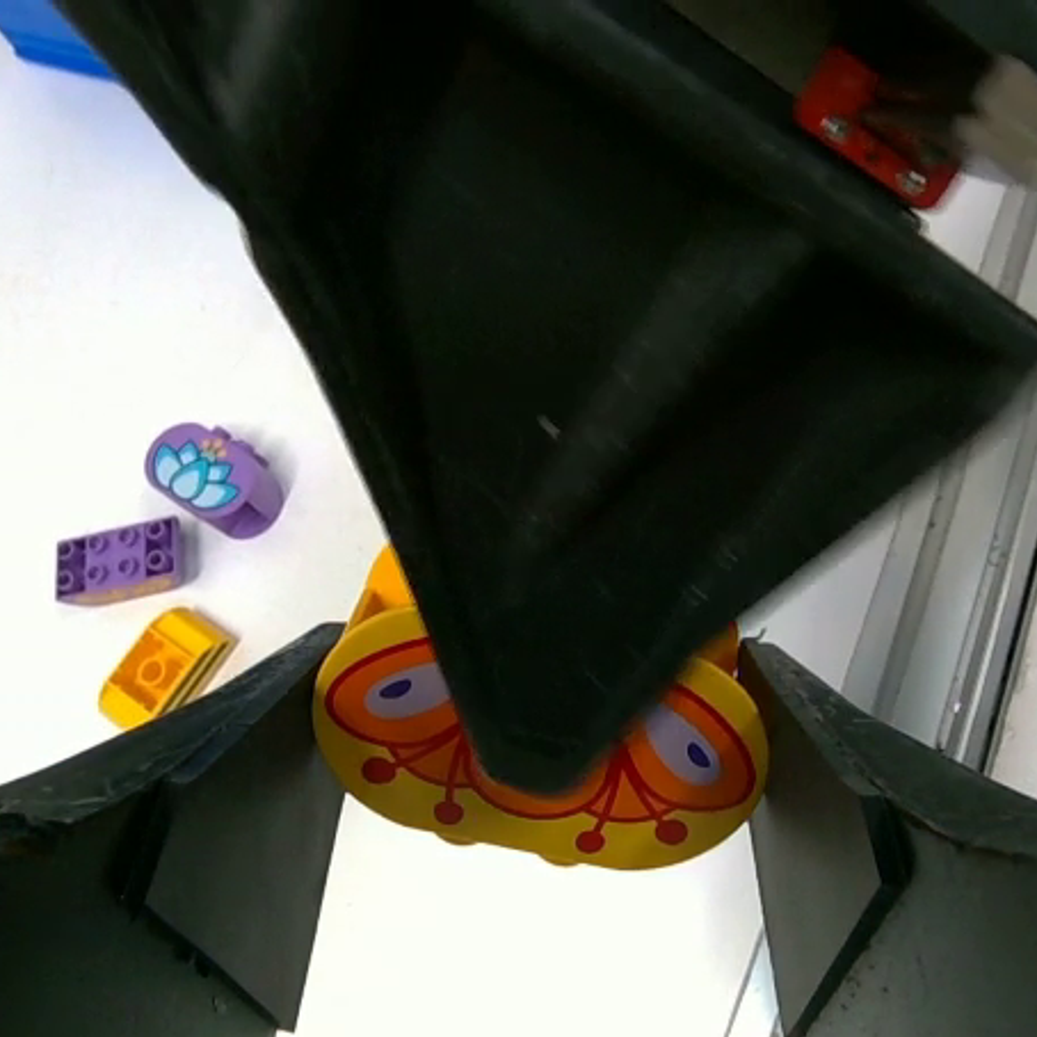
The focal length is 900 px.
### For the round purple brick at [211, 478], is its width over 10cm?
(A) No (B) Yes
A

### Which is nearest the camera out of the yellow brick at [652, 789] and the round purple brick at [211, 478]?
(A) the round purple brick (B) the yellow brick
B

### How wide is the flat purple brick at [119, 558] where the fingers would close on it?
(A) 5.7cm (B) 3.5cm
B

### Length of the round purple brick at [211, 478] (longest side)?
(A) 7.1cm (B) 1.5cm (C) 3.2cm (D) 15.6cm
A

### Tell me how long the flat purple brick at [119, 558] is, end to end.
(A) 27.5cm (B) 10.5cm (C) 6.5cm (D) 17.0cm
C

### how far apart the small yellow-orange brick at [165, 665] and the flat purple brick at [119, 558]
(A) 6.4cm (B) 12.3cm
A

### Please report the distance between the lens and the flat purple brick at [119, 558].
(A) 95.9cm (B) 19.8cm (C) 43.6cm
C

